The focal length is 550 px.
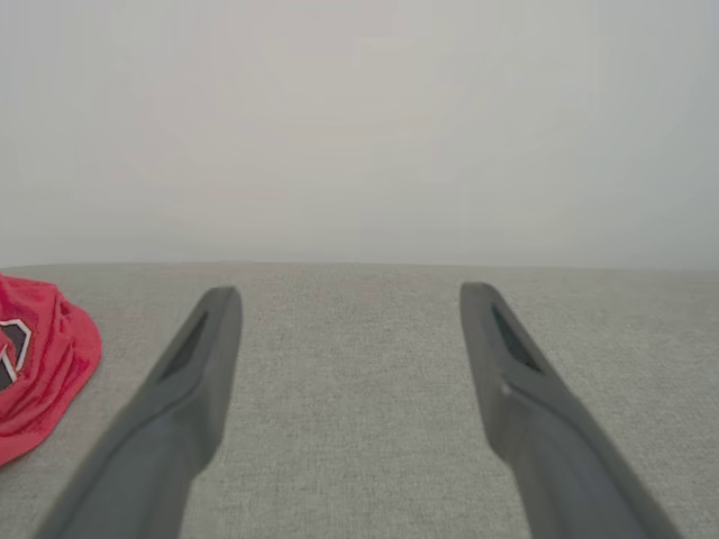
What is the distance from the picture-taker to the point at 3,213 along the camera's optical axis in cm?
55.4

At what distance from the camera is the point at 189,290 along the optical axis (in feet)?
1.361

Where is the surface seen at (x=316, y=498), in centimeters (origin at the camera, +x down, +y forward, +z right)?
(10.4, 26.4, -2.0)

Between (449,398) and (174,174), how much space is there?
15.04 inches

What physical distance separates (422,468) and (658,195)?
0.542 m

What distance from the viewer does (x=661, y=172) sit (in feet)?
2.113

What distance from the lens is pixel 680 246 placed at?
2.305 feet

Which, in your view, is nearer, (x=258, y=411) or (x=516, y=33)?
(x=258, y=411)

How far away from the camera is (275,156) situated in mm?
564

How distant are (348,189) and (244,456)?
0.363 meters

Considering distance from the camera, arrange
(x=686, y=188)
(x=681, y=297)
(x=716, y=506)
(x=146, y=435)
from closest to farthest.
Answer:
(x=146, y=435)
(x=716, y=506)
(x=681, y=297)
(x=686, y=188)

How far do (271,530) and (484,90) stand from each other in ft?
1.513

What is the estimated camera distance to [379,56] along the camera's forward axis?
524 millimetres

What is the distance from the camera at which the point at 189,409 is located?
7.8 centimetres

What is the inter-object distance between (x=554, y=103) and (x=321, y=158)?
258mm

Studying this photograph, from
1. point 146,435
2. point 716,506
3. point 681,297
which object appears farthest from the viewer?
point 681,297

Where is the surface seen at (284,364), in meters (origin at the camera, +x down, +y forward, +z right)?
(0.057, 0.339, -0.045)

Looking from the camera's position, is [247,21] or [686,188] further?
[686,188]

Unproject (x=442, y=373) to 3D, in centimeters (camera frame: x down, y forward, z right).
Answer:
(6.0, 32.8, 4.8)

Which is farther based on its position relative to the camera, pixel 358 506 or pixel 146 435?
pixel 358 506

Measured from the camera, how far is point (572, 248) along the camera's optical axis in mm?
680

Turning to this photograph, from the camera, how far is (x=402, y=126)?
22.32 inches

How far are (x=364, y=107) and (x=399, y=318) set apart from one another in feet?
0.873
